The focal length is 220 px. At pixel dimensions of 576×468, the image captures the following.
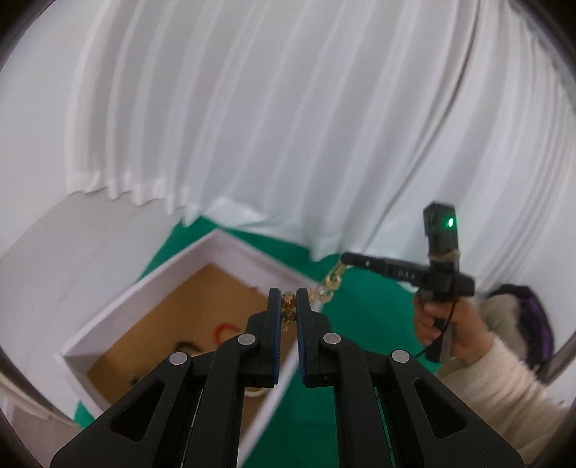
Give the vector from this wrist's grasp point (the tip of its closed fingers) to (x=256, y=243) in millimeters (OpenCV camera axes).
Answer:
(-84, -13, 558)

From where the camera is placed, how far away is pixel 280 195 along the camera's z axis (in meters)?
0.664

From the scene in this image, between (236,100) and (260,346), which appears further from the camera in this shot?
(236,100)

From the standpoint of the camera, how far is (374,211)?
630mm

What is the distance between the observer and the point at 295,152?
1.918ft

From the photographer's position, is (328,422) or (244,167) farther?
(244,167)

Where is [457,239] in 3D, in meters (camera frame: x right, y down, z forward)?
(0.181, 0.003, 0.176)

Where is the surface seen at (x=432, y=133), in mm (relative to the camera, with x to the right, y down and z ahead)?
(447, -310, 496)

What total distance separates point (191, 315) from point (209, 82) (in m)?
0.581

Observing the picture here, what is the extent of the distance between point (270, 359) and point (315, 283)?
425 mm

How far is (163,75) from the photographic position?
429mm

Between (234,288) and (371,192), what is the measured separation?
473mm

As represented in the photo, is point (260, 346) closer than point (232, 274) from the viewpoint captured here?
Yes

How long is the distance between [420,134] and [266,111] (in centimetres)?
44.8

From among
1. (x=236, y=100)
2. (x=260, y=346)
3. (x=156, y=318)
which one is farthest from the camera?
(x=236, y=100)

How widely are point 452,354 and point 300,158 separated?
1.886ft

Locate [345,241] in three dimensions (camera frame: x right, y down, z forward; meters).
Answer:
(0.207, 0.014, 0.717)

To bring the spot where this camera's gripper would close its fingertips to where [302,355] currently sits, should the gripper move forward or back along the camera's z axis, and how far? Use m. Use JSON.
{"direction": "back", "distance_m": 0.053}

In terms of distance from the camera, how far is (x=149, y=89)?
17.24 inches

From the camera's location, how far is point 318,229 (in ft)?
2.223

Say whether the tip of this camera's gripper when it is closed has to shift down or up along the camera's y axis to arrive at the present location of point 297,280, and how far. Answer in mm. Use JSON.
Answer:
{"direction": "down", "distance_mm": 64}

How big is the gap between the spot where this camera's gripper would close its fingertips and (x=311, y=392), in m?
0.376

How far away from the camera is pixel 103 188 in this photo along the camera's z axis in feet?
2.106

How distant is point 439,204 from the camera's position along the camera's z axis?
183mm

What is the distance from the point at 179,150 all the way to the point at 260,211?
1.030 ft

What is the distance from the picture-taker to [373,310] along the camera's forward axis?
0.598m

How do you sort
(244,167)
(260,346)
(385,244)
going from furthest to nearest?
(385,244) → (244,167) → (260,346)
